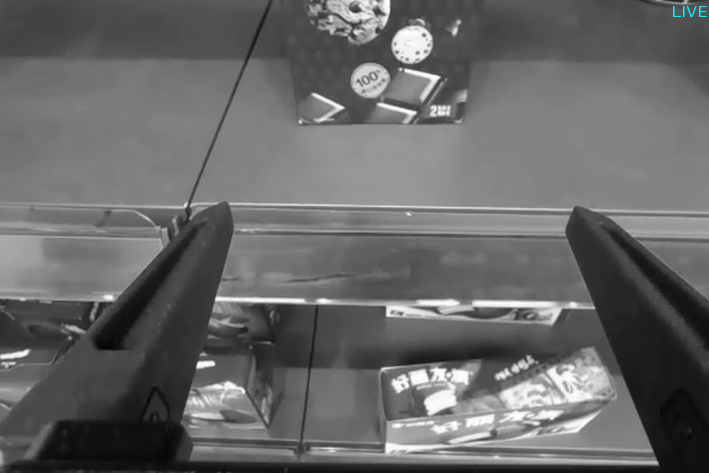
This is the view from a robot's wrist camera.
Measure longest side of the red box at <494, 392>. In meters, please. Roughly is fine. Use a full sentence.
Tip to tip, the red box at <494, 392> measures about 0.25 m.
